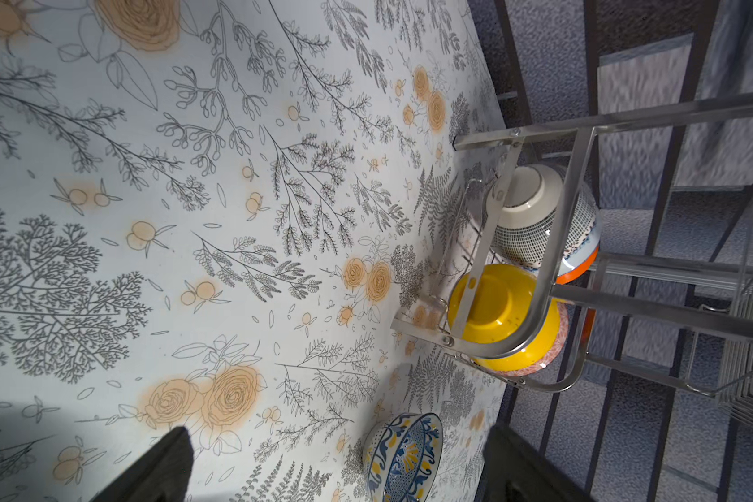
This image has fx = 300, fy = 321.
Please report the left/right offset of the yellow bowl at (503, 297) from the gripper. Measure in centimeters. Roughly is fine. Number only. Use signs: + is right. 16
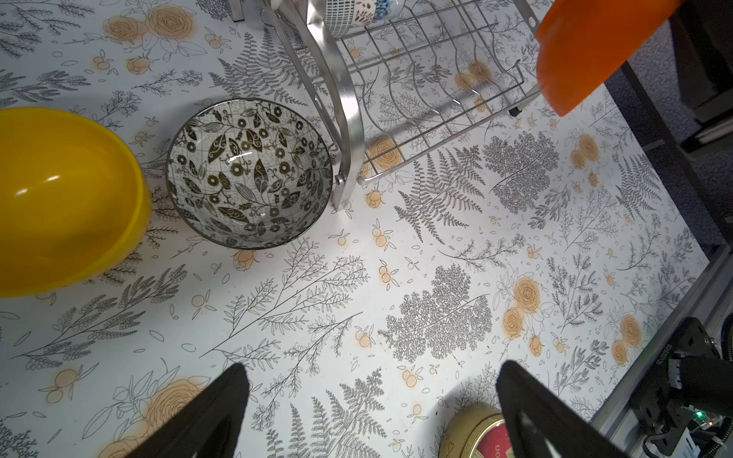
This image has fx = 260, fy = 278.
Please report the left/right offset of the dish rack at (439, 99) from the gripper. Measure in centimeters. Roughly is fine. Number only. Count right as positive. 9
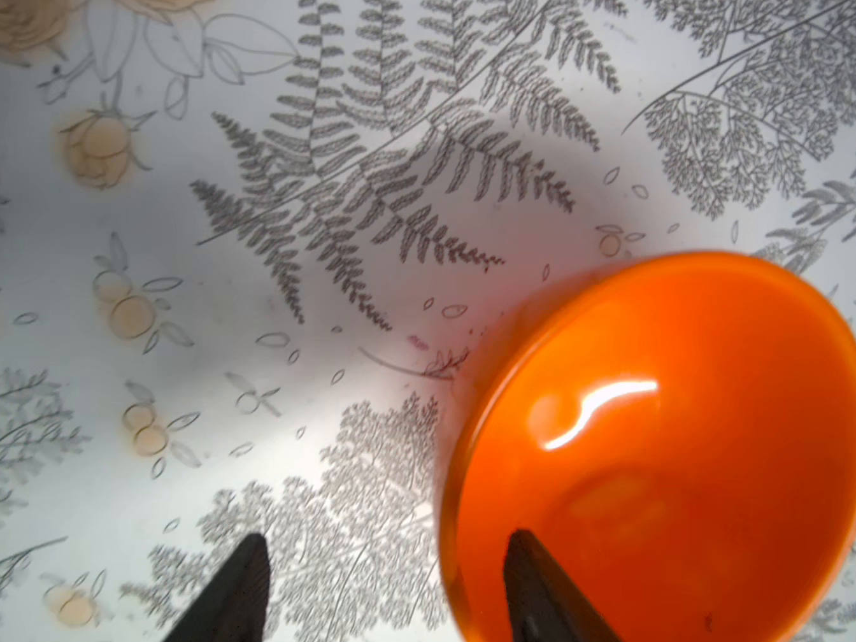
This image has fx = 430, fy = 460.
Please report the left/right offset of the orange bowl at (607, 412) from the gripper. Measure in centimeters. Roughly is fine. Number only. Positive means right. 8
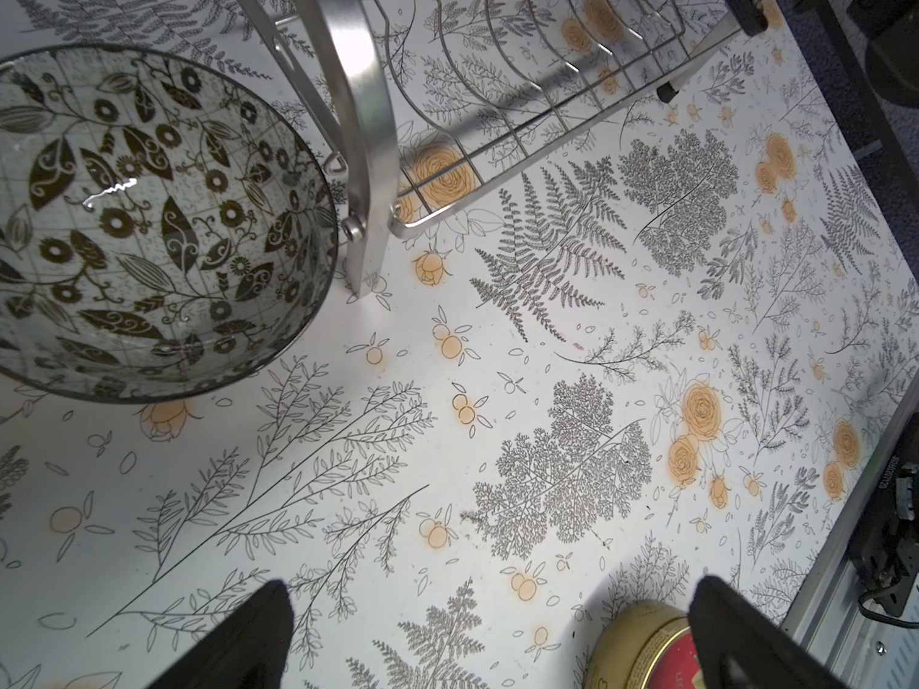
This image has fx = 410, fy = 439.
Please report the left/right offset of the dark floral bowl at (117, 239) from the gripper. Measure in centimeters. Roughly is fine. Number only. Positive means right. -15
